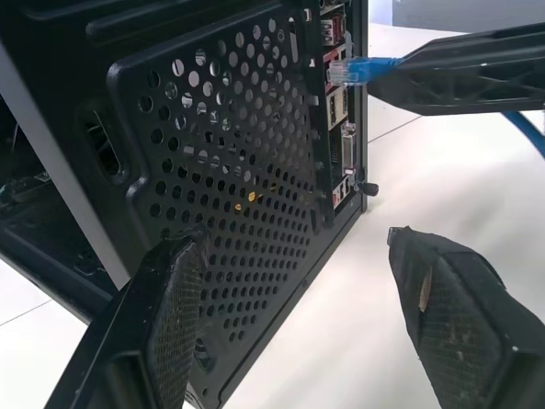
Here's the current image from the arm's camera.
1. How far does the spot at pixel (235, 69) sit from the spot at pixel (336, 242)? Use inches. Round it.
Straight line: 6 in.
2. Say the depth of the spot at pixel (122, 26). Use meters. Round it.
I'd estimate 0.10 m.
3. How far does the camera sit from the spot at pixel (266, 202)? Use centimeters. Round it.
It's roughly 18 cm from the lens.
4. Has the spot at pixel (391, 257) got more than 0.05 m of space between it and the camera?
Yes.
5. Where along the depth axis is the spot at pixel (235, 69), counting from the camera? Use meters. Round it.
The spot at pixel (235, 69) sits about 0.14 m away.
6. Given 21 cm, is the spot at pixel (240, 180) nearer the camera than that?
Yes.
